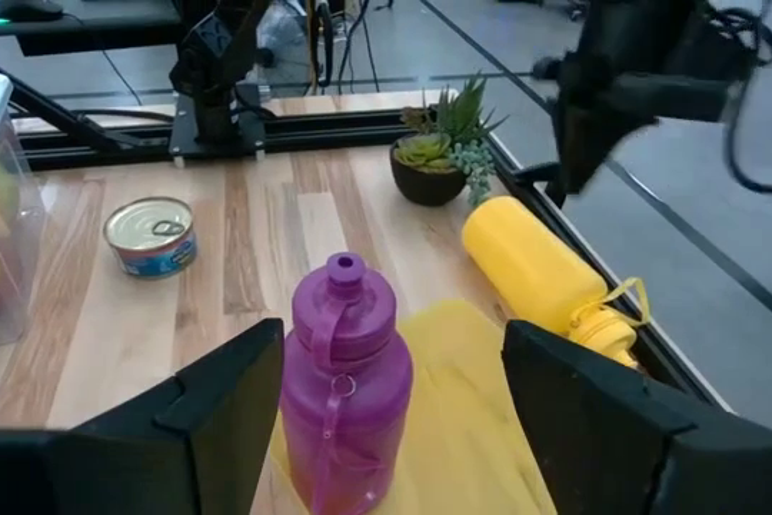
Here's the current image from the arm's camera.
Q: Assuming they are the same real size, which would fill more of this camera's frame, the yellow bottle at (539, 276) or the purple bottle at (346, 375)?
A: The purple bottle
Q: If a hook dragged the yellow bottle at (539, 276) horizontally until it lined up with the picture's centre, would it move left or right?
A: Left
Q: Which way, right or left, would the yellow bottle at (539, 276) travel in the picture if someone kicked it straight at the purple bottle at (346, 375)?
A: Left
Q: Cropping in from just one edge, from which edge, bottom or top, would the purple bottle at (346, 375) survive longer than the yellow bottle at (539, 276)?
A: Top
